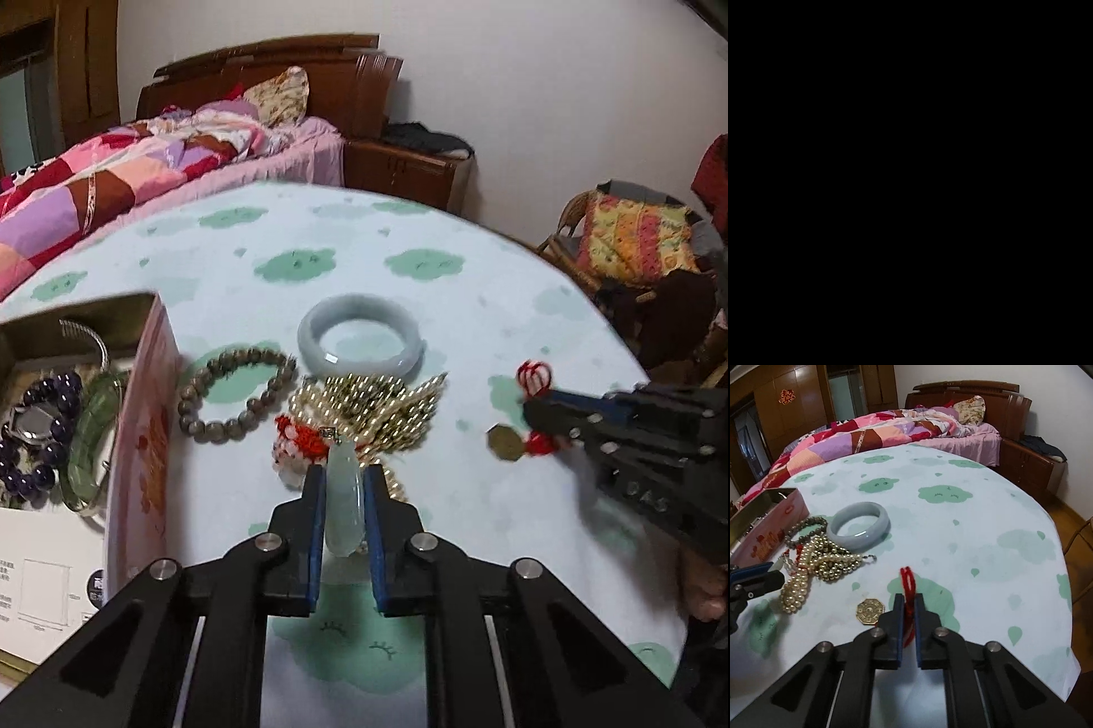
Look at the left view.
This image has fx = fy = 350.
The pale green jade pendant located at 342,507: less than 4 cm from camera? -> no
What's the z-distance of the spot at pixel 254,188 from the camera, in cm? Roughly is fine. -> about 37 cm
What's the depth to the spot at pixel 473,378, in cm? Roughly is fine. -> about 20 cm
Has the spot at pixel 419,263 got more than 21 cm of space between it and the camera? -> yes
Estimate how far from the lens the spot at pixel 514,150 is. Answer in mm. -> about 1369 mm
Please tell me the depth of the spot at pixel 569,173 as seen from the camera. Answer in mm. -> about 1307 mm
